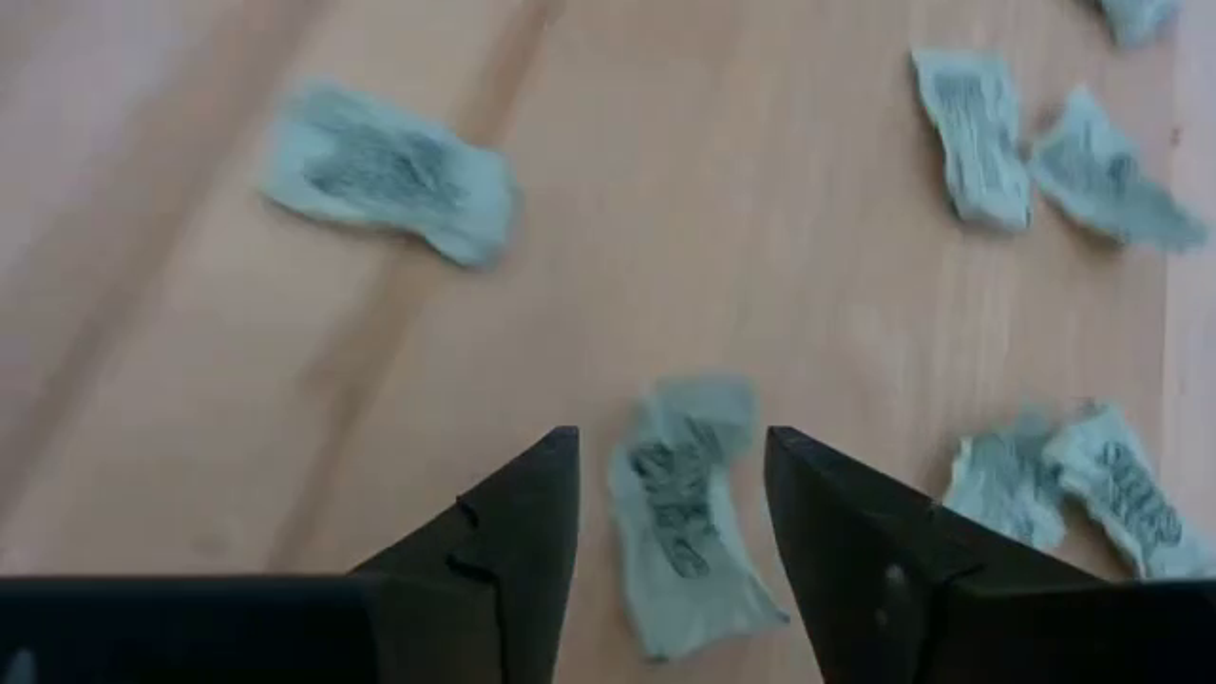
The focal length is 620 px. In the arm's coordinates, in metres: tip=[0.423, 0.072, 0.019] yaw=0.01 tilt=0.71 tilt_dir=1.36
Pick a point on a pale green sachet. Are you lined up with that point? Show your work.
Pale green sachet: at (698, 599)
Going straight down, the gripper lands at: (646, 465)
Offset right in the picture ≈ 0.011 m
Offset up in the picture ≈ -0.025 m
Picture right, in the arm's axes = (cos(yaw), sin(yaw)) = (cos(0.01), sin(0.01)) = (1.000, 0.010)
Picture up, in the arm's axes = (-sin(yaw), cos(yaw)) = (-0.010, 1.000)
Move = offset right × picture right + offset up × picture up = 0.011 × (1.000, 0.010) + (-0.025) × (-0.010, 1.000) = (0.011, -0.025) m
Target = tip + move = (0.423, 0.072) + (0.011, -0.025) = (0.434, 0.047) m
Length of the move = √(0.011² + (-0.025)²) = 0.027 m
Lined up (within 0.02 m)? 0.027 ≥ 0.02, so no
